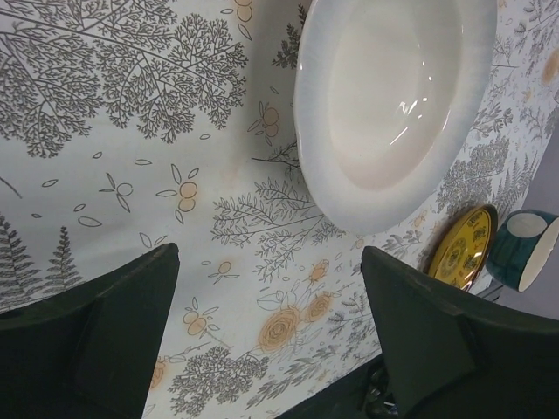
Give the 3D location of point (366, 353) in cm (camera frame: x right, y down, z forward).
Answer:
(10.6, 15.8, 38.4)

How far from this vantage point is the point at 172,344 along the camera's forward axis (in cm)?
20.7

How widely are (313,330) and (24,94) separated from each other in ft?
0.853

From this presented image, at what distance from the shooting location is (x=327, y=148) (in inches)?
7.16

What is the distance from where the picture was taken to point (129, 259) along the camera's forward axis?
17.1cm

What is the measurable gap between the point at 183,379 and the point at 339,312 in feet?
0.494

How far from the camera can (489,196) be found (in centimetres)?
43.9

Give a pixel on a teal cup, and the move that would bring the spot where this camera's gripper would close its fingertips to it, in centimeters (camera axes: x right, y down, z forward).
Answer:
(523, 248), offset (31.8, 2.7, 27.7)

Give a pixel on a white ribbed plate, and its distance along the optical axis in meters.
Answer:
(384, 96), 0.227 meters

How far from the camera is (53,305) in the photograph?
0.081 meters

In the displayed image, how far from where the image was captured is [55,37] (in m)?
0.122

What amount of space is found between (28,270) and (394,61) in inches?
9.14

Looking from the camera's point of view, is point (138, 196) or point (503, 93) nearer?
point (138, 196)

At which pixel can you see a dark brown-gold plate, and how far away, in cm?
(460, 247), 42.8 cm

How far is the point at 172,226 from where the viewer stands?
0.585 feet

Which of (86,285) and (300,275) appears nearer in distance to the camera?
(86,285)

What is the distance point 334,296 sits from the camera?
0.978 ft

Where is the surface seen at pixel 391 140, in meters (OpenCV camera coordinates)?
(0.086, -0.053, 0.247)

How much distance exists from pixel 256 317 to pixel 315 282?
0.057 meters

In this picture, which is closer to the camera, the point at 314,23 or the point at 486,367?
the point at 486,367
